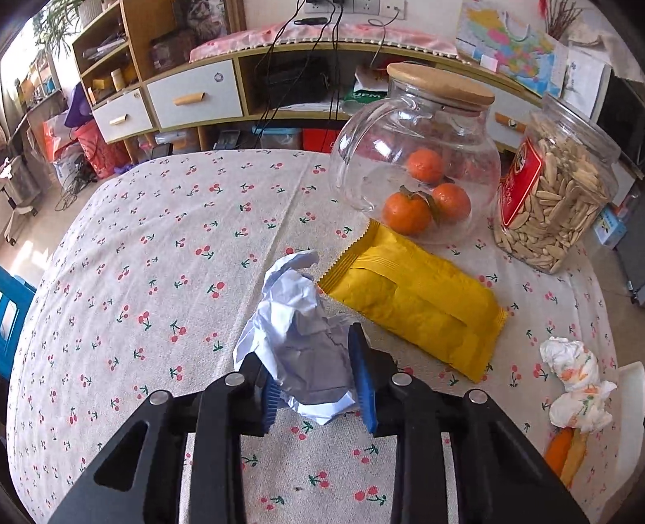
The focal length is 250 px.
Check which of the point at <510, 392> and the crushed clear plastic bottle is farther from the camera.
I can't answer that: there isn't a crushed clear plastic bottle in the photo.
Point to the wooden lid.
<441, 83>
Estimate the distance from the camera to the point at <448, 420>.
I'd say 0.061 meters.
At which pixel can you see the red label, and how far away, in m?
<522, 182>, 0.158 meters
How far into the scene is the table at <158, 252>, counting from the camera?
I'd say 0.202 meters.
The point at <226, 162> or the point at <324, 262>: which one is nearer the camera?
The point at <324, 262> is the nearer one.
